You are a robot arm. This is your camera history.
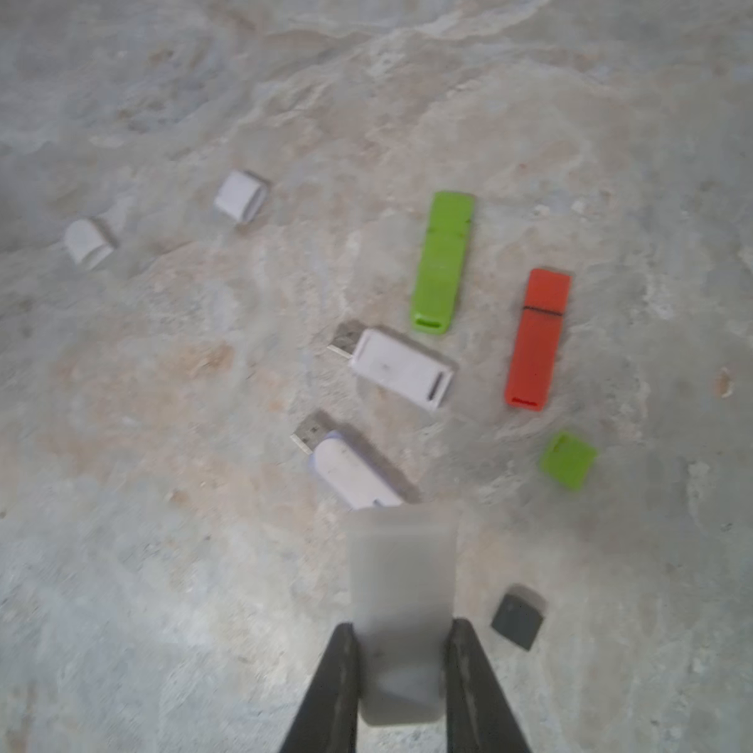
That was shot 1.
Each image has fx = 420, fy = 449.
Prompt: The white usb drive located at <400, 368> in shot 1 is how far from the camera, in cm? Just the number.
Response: 18.7

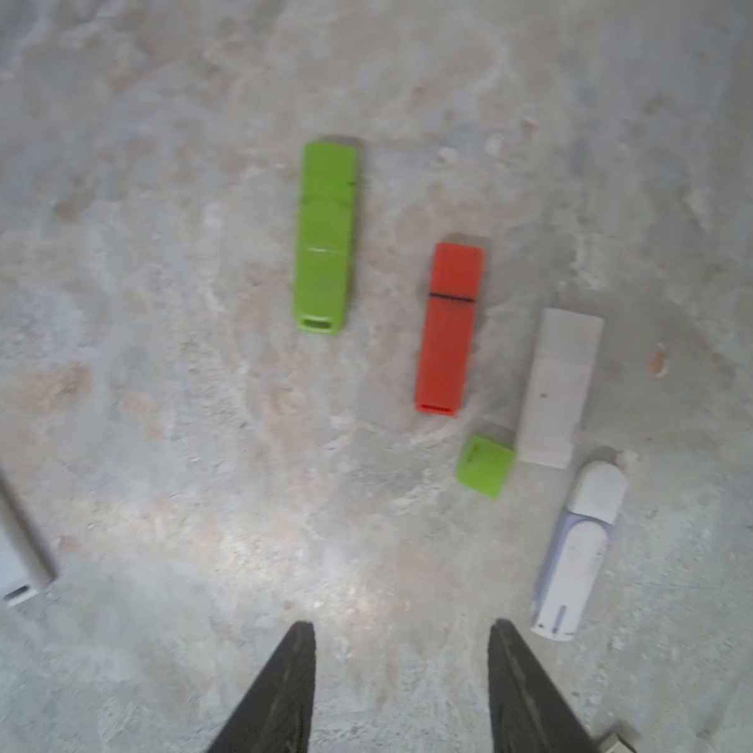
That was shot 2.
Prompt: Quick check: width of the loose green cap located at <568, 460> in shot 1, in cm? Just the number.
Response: 1.9

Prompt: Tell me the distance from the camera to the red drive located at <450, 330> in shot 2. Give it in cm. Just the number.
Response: 15.0

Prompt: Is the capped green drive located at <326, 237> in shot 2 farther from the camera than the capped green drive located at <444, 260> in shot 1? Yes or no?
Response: no

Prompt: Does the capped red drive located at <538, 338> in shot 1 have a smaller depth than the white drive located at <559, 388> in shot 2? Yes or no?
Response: no

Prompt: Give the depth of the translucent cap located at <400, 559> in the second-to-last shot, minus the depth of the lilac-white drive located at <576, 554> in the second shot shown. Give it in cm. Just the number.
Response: -7.7

